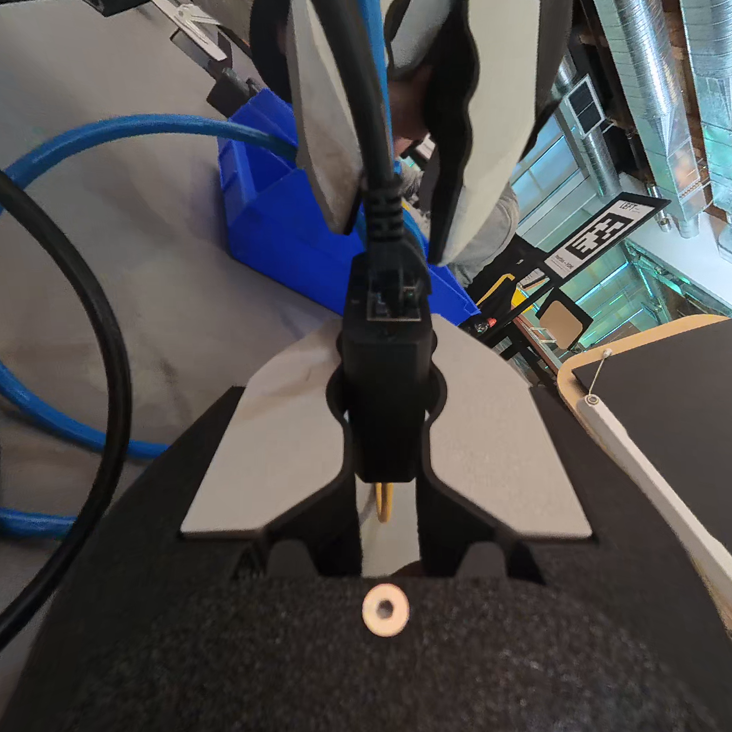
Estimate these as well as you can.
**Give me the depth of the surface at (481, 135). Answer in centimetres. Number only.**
10.3

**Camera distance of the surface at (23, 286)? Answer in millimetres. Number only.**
178

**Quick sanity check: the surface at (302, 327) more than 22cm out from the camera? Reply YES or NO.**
YES

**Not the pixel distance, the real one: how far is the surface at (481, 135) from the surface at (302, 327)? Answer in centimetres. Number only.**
25.1

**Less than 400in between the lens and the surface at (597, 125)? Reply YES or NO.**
YES

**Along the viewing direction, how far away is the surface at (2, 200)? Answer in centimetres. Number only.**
9.5

